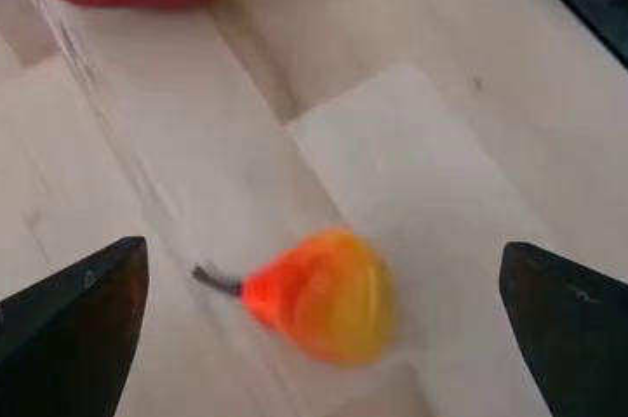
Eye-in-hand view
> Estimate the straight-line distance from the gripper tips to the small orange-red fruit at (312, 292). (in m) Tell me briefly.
0.013 metres from the fingertips.
